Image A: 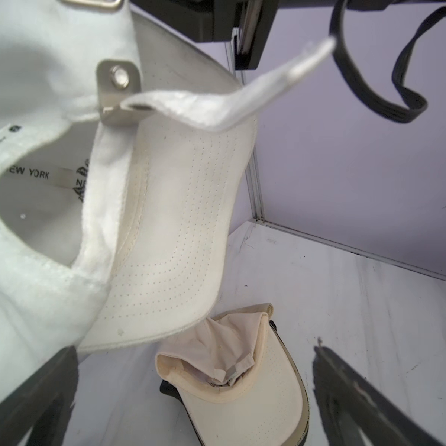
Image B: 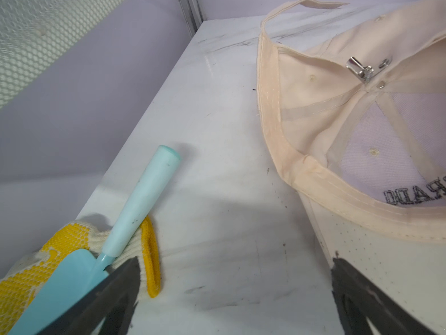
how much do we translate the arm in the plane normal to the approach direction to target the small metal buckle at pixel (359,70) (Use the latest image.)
right: 10.0 centimetres, up: 7.9 centimetres
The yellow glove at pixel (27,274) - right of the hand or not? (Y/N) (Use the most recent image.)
N
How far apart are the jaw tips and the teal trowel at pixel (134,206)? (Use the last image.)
11.8 centimetres
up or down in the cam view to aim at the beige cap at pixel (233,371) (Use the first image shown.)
down
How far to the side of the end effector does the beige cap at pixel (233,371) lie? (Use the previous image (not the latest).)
right: 5.7 centimetres
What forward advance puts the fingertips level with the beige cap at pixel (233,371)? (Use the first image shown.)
19.1 centimetres
